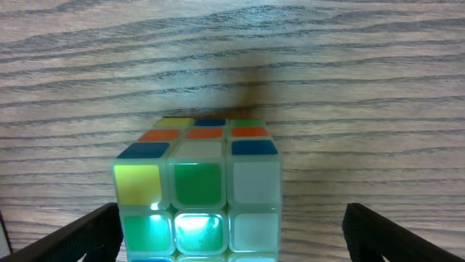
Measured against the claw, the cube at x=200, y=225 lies left.
